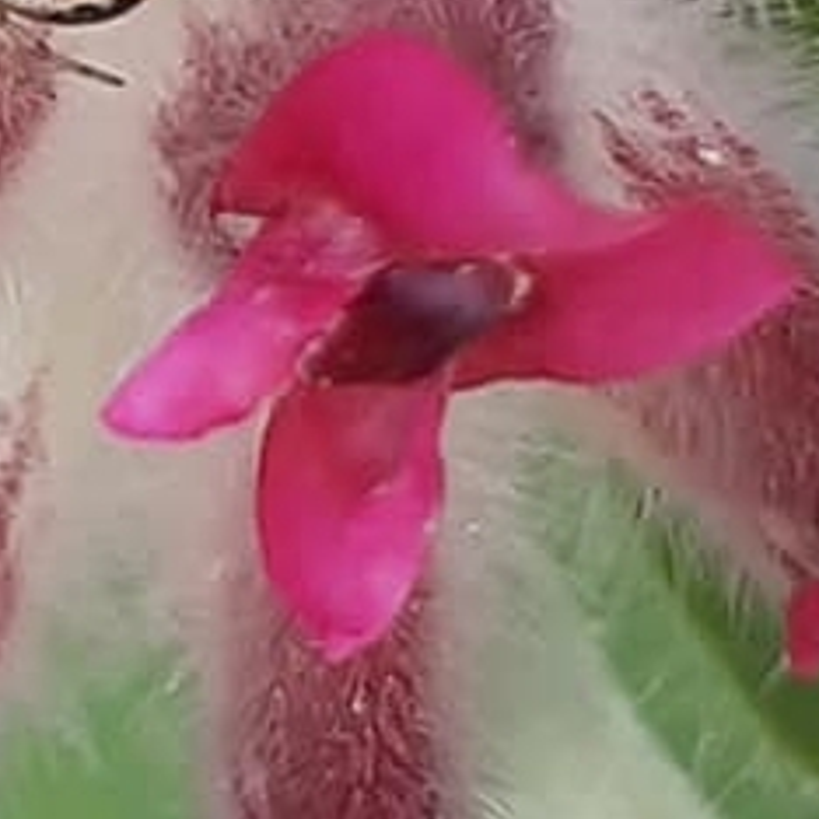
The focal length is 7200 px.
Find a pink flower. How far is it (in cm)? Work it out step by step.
Position in the image: (414, 309)
Endpoints: (155, 442), (715, 204)
Apparent size = sqrt((715 - 155)^2 + (442 - 204)^2) = 608 px
Actual size: about 1.1 cm
Depth = focal length * actual size / apparent size = 7200 * 1.1 / 608 = 13.0 cm
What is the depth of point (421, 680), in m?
0.149
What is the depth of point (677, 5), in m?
0.153
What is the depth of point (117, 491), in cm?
15.5
